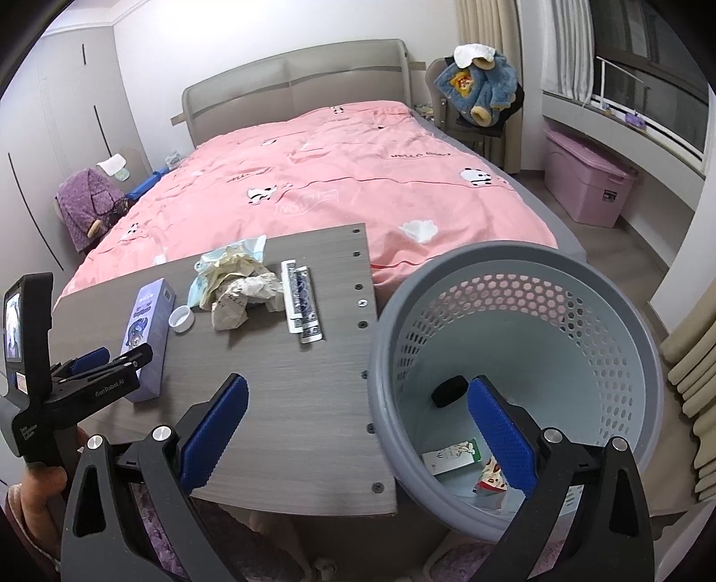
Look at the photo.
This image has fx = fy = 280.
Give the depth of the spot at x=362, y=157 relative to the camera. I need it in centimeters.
67.2
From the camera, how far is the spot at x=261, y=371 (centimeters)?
21.3
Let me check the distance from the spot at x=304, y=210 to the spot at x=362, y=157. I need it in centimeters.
28.2
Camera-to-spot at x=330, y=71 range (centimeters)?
155.7
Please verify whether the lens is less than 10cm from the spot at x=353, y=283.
Nope.
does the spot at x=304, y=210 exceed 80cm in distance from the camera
Nope.
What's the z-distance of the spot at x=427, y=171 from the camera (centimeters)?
63.2
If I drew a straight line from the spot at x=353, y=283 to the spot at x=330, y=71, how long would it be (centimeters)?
216.3
